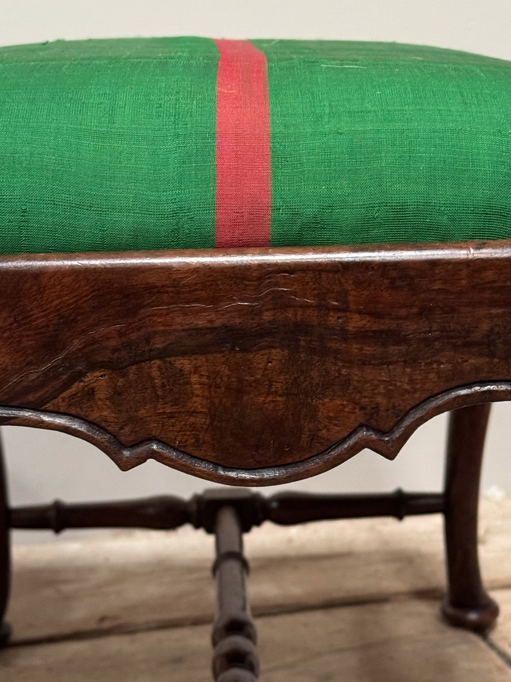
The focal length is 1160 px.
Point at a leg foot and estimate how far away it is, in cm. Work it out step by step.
Location: (466, 521)
Endpoints: (464, 408), (466, 627)
Size in pixels = √((466 − 464)² + (627 − 408)²) = 219 px
Actual size ≈ 25.0 cm
Distance = focal length × actual size ÷ size in pixels = 1160 × 25.0 ÷ 219 = 132.4 cm
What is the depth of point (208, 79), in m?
0.803
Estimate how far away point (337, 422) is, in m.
0.789
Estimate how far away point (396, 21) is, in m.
1.688
